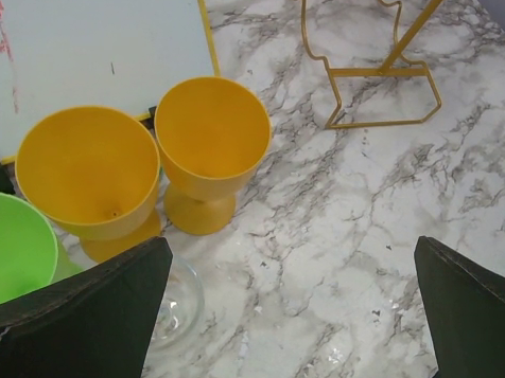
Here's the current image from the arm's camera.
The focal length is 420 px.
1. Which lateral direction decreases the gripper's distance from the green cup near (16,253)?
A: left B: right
A
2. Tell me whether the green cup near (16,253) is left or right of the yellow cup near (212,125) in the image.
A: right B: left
B
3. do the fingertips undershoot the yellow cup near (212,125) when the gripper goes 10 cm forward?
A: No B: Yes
B
